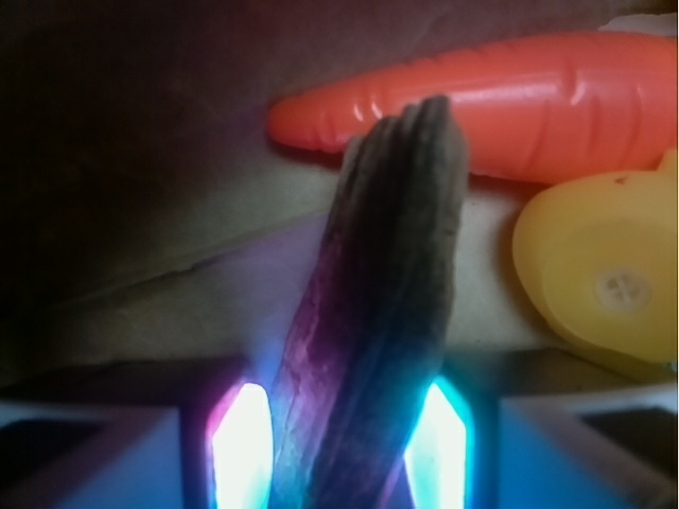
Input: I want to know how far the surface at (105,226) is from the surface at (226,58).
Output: Best guess: 0.032 meters.
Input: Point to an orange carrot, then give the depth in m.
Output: (510,101), 0.046 meters
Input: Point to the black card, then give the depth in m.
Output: I don't see the black card anywhere in the frame.
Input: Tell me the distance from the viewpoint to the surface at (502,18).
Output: 0.053 meters.
